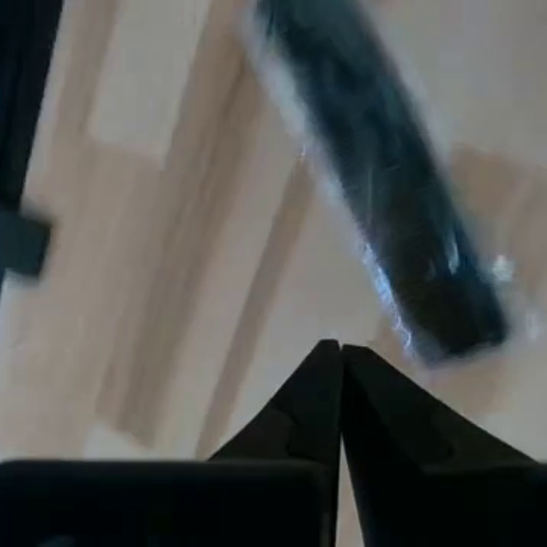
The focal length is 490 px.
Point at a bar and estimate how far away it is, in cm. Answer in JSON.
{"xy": [392, 213], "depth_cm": 14.6}
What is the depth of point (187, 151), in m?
0.162
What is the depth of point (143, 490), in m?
0.035
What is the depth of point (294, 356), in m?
0.162
